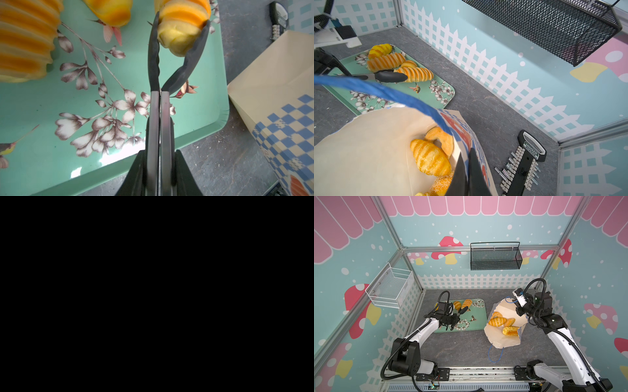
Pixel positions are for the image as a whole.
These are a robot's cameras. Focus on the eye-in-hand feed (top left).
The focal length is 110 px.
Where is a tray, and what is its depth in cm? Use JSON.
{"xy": [195, 119], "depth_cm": 23.9}
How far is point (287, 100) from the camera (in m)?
0.183
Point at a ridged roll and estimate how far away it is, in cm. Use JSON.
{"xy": [183, 22], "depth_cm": 10.0}
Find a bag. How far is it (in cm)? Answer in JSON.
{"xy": [272, 76], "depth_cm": 21.3}
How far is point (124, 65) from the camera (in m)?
0.175
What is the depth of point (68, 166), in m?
0.144
